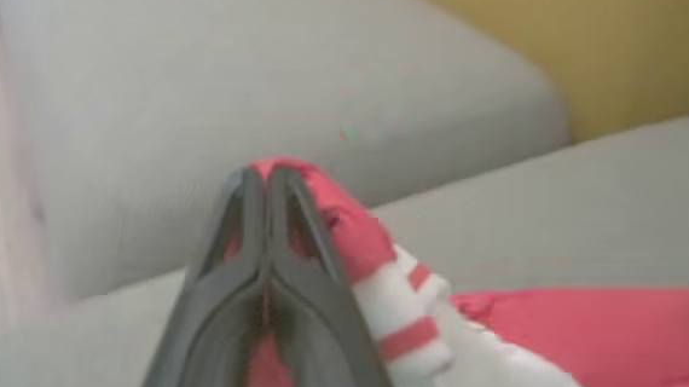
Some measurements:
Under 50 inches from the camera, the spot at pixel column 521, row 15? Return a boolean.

True

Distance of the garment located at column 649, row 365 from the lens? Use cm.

28.8 centimetres

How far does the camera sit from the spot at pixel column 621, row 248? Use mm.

415 millimetres

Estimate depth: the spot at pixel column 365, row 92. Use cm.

60.1 centimetres

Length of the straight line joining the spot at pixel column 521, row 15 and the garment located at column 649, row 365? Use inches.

23.7 inches

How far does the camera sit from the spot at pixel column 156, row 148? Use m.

0.505 metres

